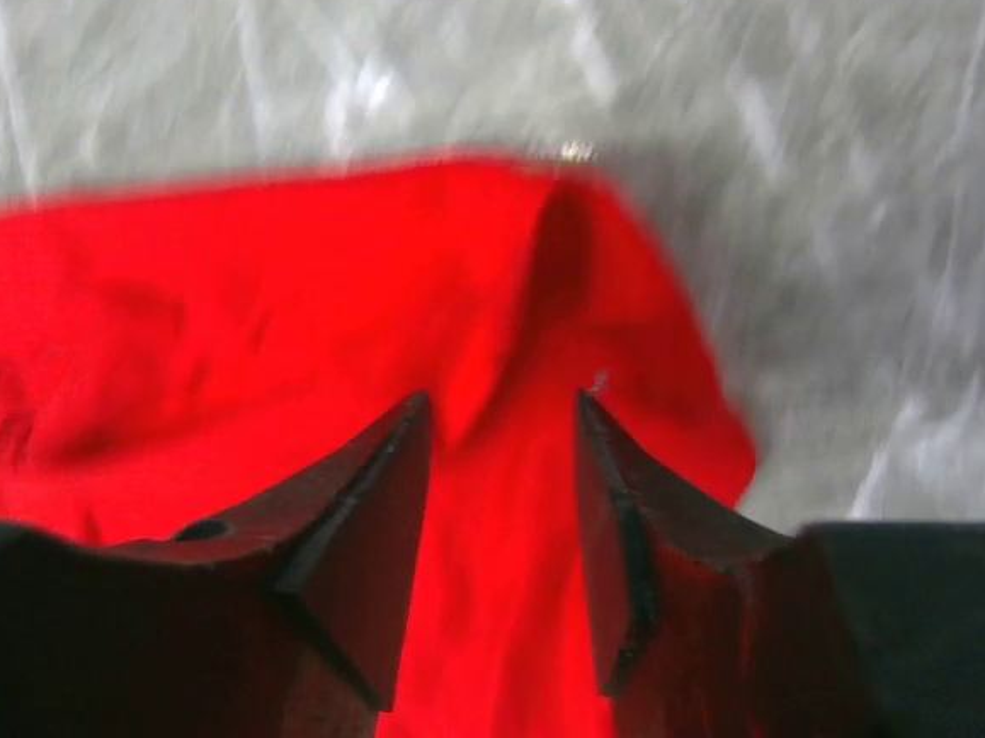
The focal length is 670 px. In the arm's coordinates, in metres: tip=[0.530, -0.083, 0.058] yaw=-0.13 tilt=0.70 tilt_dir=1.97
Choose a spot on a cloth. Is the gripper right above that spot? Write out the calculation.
Cloth: at (176, 346)
Spot straight below the gripper: (548, 367)
Error right in the picture ≈ -0.131 m
Error up in the picture ≈ -0.009 m, ignoring height (the point only appears above the landing spot because of the viewpoint)
Picture right, in the arm's axes = (cos(yaw), sin(yaw)) = (cos(-0.13), sin(-0.13)) = (0.992, -0.130)
Picture up, in the arm's axes = (-sin(yaw), cos(yaw)) = (0.130, 0.992)
Move = error right · picture right + error up · picture up = -0.131 · (0.992, -0.130) + (-0.009) · (0.130, 0.992) = (-0.131, 0.008) m
Goal = tip + move = (0.530, -0.083) + (-0.131, 0.008) = (0.399, -0.075) m
Distance to move = √((-0.131)² + 0.008²) = 0.131 m
Lined up (within 0.02 m)? 0.131 ≥ 0.02, so no
